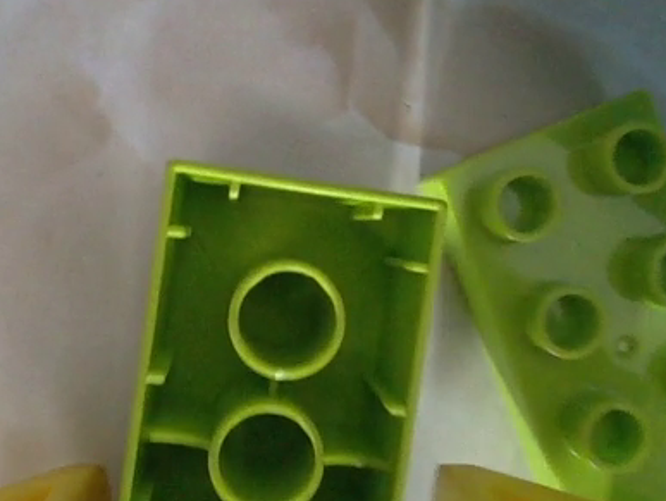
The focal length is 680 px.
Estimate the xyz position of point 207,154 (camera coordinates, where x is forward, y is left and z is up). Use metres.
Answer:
(0.095, 0.018, 0.014)

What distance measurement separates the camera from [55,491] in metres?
0.078

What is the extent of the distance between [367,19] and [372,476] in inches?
2.44

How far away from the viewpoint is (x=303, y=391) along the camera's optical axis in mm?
84

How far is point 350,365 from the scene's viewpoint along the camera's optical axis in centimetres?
8.7

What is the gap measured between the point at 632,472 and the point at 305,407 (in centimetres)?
4.5

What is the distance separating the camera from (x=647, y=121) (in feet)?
0.306

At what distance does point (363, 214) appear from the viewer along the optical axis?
0.267ft

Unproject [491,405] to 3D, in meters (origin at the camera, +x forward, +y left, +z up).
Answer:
(0.102, -0.023, -0.023)

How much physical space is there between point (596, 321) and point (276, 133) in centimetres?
4.9

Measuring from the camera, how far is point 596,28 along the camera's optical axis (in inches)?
4.04

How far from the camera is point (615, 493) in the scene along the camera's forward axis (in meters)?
0.094

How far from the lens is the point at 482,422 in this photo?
4.01 inches

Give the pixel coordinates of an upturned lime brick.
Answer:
(269, 426)
